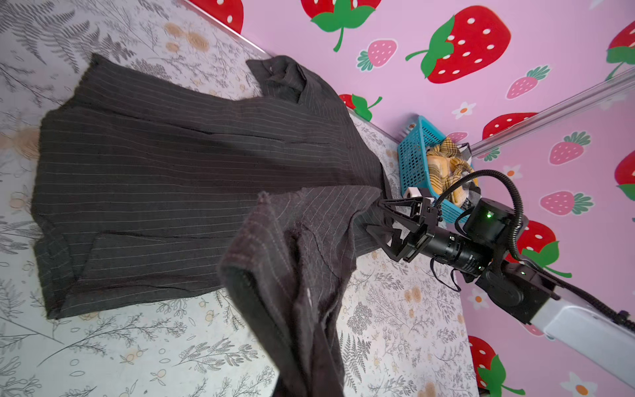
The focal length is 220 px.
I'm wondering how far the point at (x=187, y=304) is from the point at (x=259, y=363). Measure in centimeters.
13.1 cm

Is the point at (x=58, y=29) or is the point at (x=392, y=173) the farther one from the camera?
the point at (x=392, y=173)

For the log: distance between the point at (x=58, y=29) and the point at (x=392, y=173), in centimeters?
71.7 cm

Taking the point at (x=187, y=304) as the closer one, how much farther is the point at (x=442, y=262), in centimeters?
7.6 cm

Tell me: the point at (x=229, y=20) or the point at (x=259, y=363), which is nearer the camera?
the point at (x=259, y=363)

